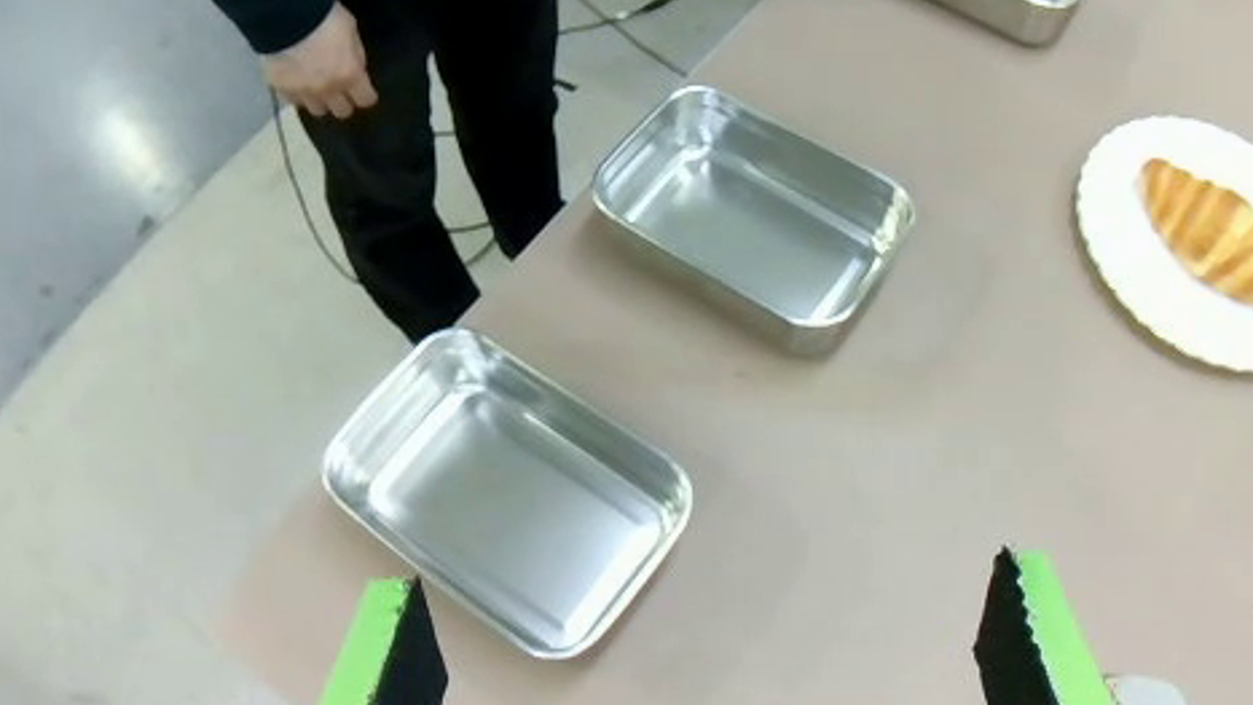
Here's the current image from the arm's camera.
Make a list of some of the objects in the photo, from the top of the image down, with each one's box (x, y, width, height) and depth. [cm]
- silver metal tray: [593, 86, 322, 268], 64.9 cm
- silver metal tray: [322, 330, 370, 329], 56.3 cm

